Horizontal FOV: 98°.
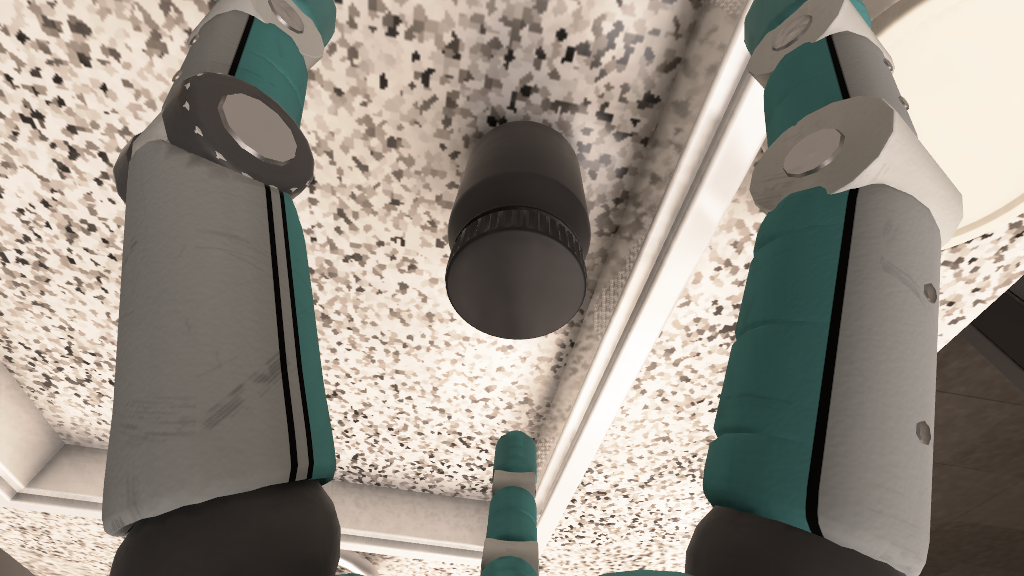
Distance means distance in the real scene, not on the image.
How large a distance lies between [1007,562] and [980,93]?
12.031ft

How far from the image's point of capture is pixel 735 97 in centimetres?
14.9

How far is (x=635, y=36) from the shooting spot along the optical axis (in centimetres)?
17.7

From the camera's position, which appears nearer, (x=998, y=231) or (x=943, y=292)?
(x=998, y=231)

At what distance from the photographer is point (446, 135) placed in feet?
0.67

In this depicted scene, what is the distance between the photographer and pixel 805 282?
0.158 ft

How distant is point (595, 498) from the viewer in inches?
15.74

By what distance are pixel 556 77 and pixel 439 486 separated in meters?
0.35

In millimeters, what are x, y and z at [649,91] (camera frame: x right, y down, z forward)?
(58, -83, 189)

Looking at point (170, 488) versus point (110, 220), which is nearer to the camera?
point (170, 488)

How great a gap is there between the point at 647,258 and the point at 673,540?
37.8cm

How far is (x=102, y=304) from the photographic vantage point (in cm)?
28.1

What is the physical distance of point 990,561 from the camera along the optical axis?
2365 mm

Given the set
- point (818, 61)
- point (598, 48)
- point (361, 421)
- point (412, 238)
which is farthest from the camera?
point (361, 421)

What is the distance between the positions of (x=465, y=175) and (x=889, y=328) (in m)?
0.15

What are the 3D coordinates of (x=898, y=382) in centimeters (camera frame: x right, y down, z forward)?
(3.6, 0.9, 4.1)

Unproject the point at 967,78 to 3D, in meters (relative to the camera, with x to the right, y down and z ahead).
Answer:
(0.136, -0.063, 0.133)

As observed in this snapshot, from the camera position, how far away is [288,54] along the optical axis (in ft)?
0.24

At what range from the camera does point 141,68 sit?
19.3cm

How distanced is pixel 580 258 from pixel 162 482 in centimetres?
11.5

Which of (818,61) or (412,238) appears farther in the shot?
(412,238)

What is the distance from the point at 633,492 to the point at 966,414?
2.04 meters

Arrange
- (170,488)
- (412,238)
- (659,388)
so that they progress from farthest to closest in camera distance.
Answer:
(659,388), (412,238), (170,488)
